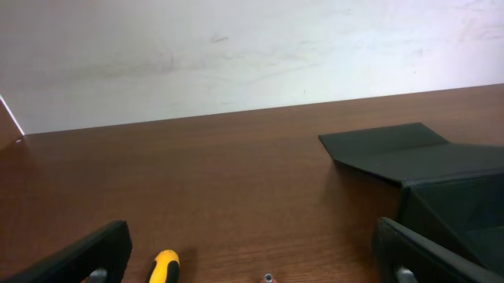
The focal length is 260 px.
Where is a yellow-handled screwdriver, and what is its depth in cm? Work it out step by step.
Position in the image: (168, 267)
Opposite edges: (152, 266), (179, 266)
Apparent span = 179 - 152 = 27 px
Real span: about 2.5 cm
Distance = focal length * real span / apparent span = 260 * 2.5 / 27 = 24.1 cm
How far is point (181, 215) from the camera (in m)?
0.342
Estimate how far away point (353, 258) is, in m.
0.266
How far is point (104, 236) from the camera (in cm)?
8.0
